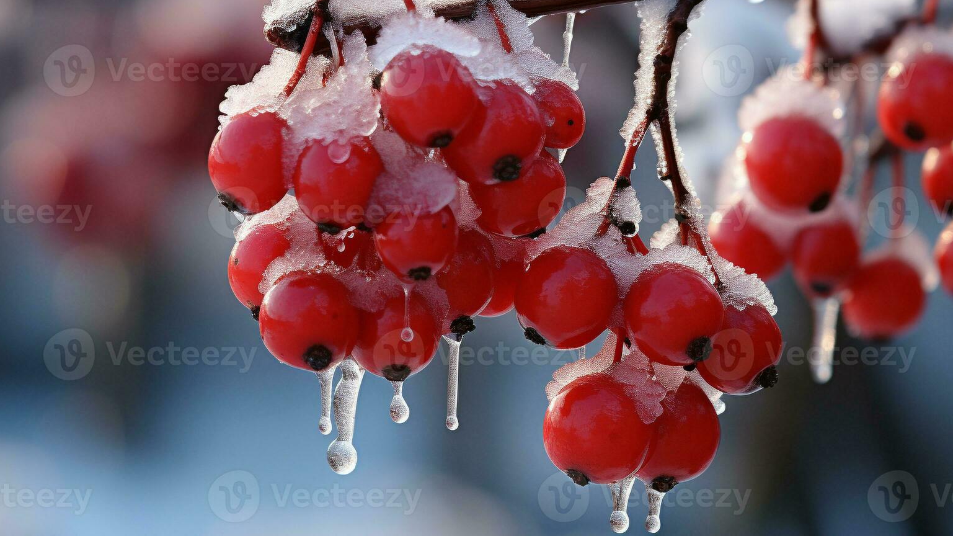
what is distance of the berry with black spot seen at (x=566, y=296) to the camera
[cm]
Its depth is about 9.2 centimetres.
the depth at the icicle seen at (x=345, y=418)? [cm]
Close to 10.8 centimetres.
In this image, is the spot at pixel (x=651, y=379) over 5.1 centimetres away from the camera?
yes
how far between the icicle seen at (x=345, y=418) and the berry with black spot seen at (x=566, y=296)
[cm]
They're about 3.0 centimetres apart.
